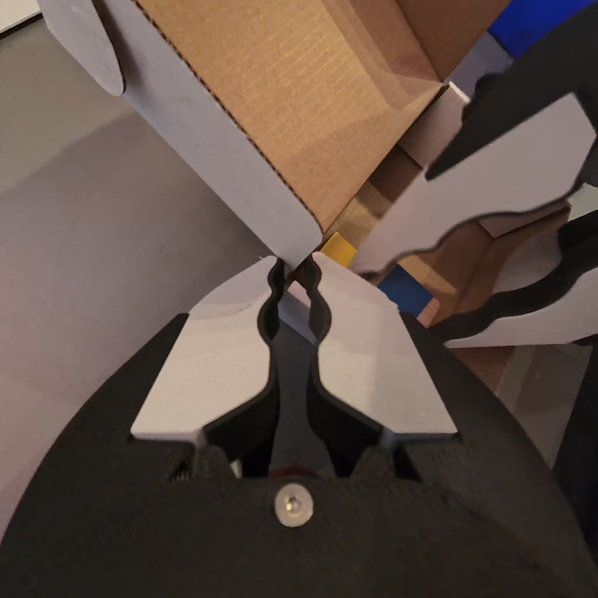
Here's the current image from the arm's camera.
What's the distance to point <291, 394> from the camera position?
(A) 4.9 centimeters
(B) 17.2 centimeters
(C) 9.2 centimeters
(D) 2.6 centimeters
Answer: (B) 17.2 centimeters
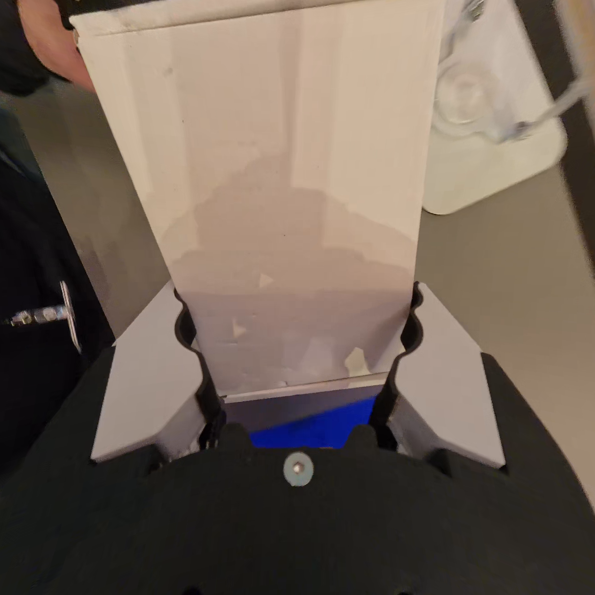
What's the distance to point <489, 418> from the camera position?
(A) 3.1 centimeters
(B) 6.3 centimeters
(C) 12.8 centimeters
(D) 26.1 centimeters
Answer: (B) 6.3 centimeters
